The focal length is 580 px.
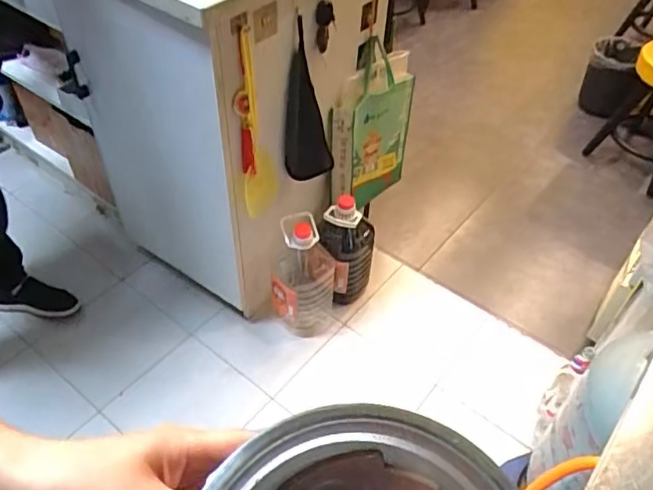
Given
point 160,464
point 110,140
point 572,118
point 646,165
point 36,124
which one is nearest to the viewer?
point 160,464

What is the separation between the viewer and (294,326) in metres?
1.53

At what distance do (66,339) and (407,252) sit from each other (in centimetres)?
104.0

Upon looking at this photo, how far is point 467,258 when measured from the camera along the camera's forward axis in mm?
1985

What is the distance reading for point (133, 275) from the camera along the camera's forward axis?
5.230 feet

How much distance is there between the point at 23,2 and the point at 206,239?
66.6 centimetres

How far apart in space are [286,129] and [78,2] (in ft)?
1.52

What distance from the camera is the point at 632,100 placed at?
8.411ft

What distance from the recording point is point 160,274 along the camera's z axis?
159.7 cm

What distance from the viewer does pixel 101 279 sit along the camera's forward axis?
63.37 inches

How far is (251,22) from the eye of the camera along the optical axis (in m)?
1.10

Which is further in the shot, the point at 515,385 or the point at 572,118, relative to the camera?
the point at 572,118

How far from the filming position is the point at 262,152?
4.045ft

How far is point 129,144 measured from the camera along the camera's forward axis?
1406 mm

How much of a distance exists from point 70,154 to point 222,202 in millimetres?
680

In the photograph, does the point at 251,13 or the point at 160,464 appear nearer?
the point at 160,464

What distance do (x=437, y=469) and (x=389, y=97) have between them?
1.34 m

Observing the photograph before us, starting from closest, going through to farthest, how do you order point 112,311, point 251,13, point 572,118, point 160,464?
1. point 160,464
2. point 251,13
3. point 112,311
4. point 572,118

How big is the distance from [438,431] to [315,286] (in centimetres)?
118.5

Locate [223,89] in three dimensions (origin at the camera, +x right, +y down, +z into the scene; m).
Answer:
(-0.196, -0.294, 1.093)

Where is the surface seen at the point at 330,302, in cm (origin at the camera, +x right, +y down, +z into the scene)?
(1.2, 15.4, 155.5)

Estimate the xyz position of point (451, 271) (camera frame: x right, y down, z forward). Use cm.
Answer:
(41.7, 8.7, 192.2)

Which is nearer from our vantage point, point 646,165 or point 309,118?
point 309,118
